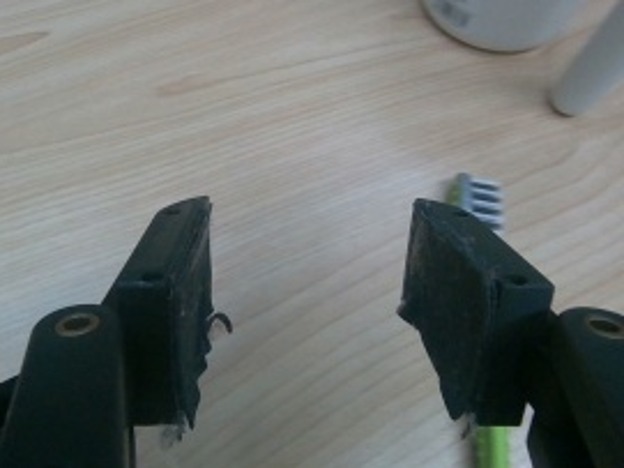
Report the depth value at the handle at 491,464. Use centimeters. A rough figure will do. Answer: 15cm
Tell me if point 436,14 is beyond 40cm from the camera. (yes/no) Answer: no
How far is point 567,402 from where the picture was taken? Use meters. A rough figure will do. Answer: 0.07m
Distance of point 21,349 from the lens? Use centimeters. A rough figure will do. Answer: 15cm
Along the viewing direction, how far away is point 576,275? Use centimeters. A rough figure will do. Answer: 19cm
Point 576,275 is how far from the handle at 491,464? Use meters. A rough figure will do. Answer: 0.08m
